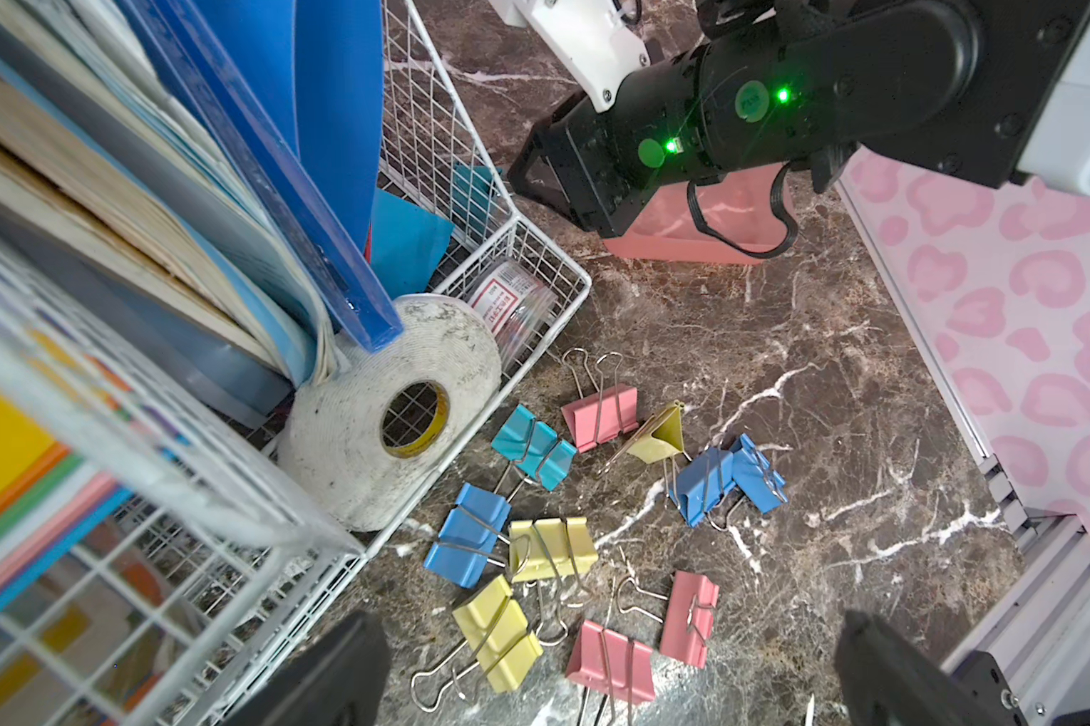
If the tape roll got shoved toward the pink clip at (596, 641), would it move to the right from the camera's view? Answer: yes
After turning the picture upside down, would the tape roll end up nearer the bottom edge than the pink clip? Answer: yes
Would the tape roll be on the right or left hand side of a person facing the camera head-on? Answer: right
